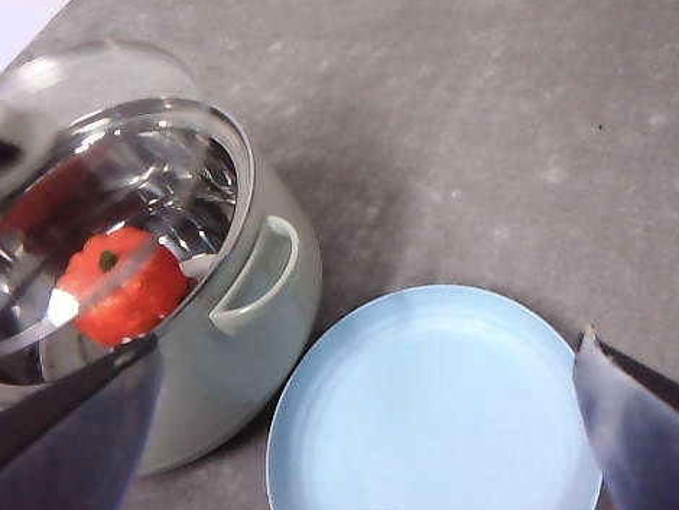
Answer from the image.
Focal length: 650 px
How distant is the point seen at (265, 315) from the spot at pixel (441, 100) in inches? Answer in JSON. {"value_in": 11.4}
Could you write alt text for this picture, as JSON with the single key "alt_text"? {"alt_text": "A pale green pot with a bumpy red-orange object inside, next to a light blue plate on a grey surface, seen between two gripper fingers."}
Is the spot at pixel (341, 139) or is the plate seen at (431, 435) the farther one from the camera? Answer in JSON. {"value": "spot at pixel (341, 139)"}
Camera-to-orange-red pumpkin seen at (124, 289) range in inches? Answer in JSON. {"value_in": 16.9}
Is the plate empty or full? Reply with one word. Empty
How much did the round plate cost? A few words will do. Can't tell from the photo.
